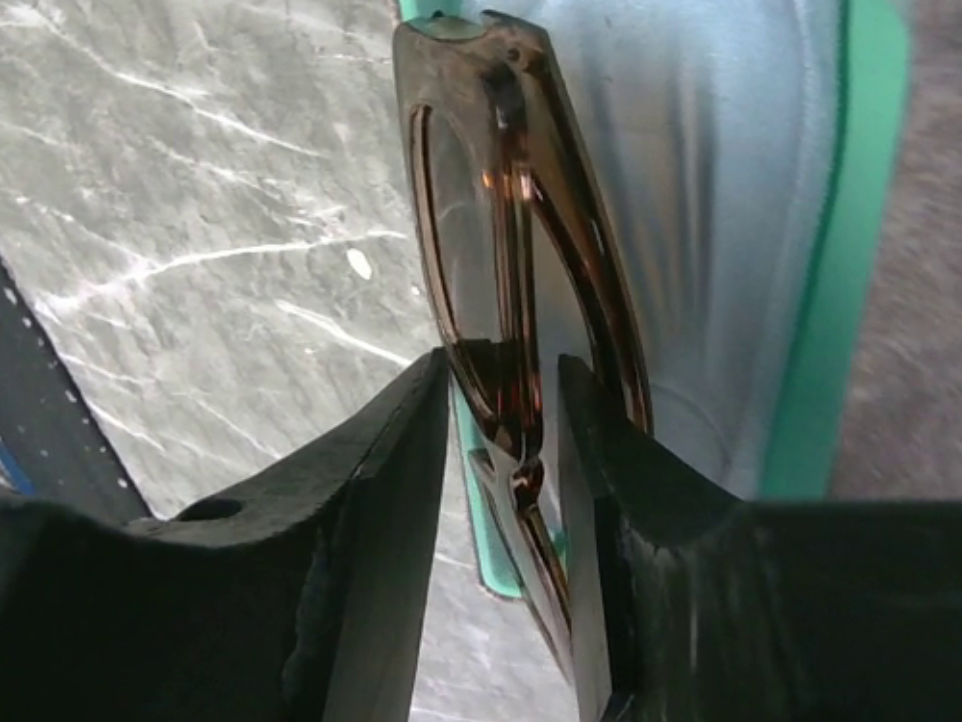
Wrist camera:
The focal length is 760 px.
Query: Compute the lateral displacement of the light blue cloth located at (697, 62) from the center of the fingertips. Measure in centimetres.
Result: 3.4 centimetres right, roughly.
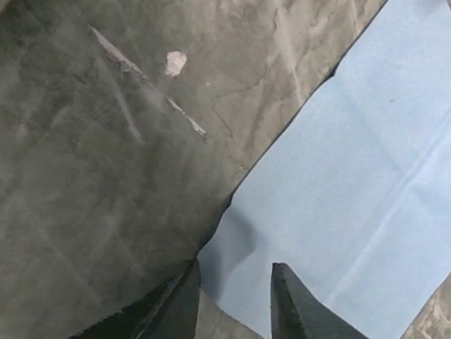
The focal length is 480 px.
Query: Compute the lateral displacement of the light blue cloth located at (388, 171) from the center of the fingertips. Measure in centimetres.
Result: 6.0 centimetres right, roughly.
